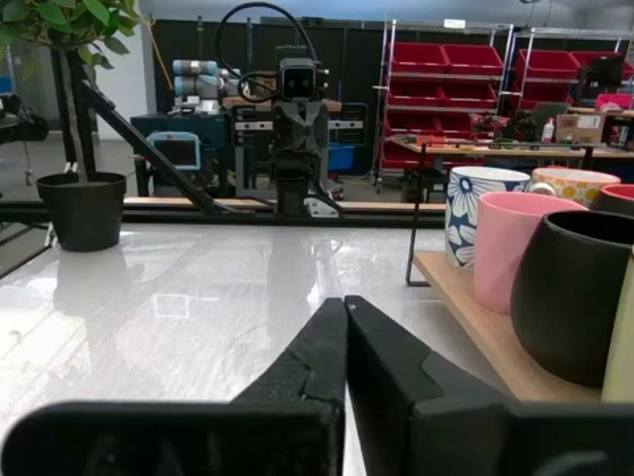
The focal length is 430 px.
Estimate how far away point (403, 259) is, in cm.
62.3
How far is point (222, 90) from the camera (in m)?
2.876
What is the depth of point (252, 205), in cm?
81.3
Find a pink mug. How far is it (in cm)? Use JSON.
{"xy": [513, 212], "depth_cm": 34.7}
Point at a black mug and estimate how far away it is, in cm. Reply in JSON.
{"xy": [571, 271], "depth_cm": 26.0}
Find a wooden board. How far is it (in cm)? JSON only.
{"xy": [532, 384], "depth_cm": 29.4}
